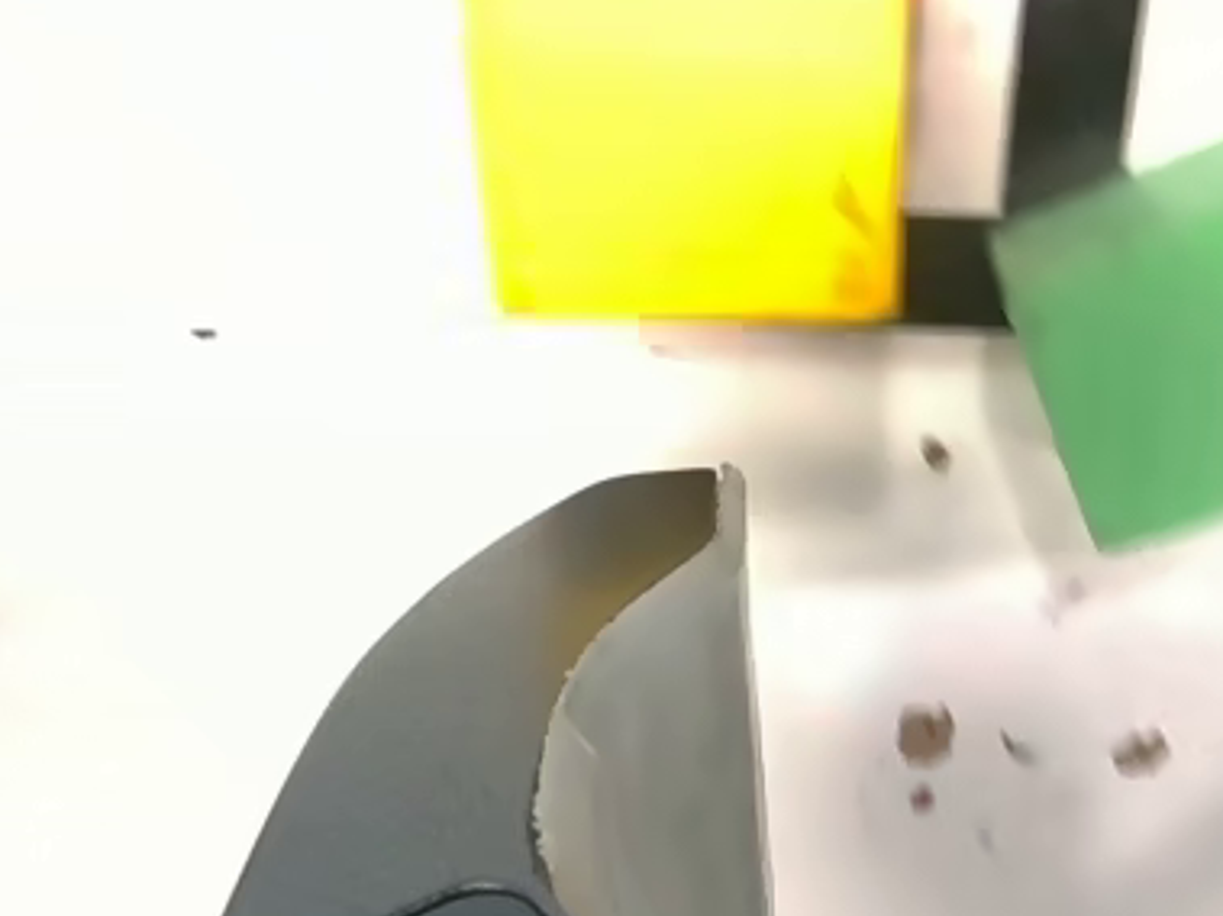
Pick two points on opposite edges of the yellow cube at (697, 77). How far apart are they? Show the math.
Actual span ≈ 4.1 cm
Edge pixels: (466, 77), (914, 77)
Apparent span = 914 − 466 = 448 px
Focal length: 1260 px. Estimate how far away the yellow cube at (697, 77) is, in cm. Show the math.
Distance = focal length × actual span ÷ apparent span = 1260 × 4.1 ÷ 448 = 11.5 cm
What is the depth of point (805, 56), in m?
0.112
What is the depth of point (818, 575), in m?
0.224
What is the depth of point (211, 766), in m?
0.257
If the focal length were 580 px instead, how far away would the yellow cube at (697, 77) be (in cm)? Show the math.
Distance = focal length × actual span ÷ apparent span = 580 × 4.1 ÷ 448 = 5.3 cm
